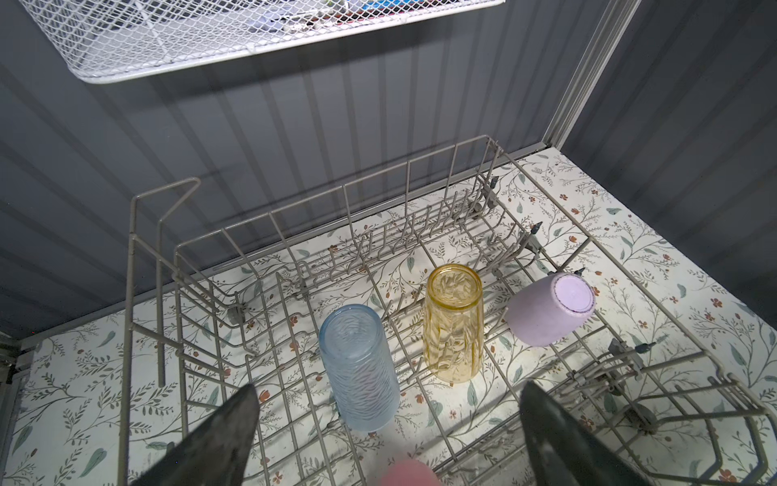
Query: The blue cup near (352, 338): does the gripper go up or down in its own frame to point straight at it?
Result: down
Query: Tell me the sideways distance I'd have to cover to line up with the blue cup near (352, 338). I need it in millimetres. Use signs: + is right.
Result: -36
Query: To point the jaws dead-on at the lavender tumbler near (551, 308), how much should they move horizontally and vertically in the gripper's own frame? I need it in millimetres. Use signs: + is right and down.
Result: +194, +123
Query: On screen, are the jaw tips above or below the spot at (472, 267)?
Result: below
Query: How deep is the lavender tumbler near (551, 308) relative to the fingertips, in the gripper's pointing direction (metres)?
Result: 0.19
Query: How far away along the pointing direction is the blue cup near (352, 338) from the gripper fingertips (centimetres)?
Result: 14
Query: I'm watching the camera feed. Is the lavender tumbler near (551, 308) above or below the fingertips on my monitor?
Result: above
